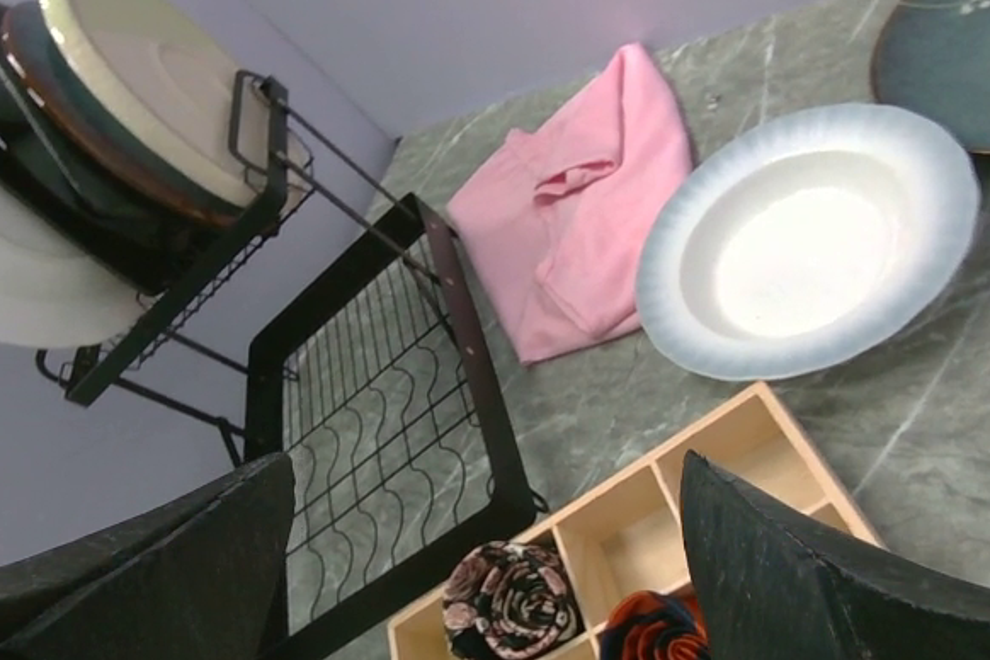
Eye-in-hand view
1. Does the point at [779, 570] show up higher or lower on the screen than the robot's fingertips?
lower
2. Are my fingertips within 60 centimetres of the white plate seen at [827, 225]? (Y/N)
Y
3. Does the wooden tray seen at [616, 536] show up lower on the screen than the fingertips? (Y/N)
Y
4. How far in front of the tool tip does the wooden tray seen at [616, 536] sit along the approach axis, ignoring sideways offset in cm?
12.9
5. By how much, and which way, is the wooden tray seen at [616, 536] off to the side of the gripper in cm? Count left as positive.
-7.8
